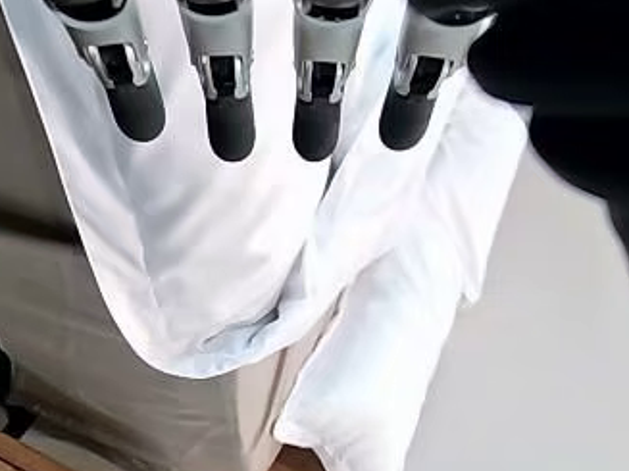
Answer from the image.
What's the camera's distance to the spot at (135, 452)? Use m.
1.124
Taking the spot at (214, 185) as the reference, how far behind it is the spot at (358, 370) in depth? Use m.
0.688
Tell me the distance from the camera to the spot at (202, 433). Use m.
0.855
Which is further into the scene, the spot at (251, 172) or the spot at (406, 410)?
spot at (406, 410)
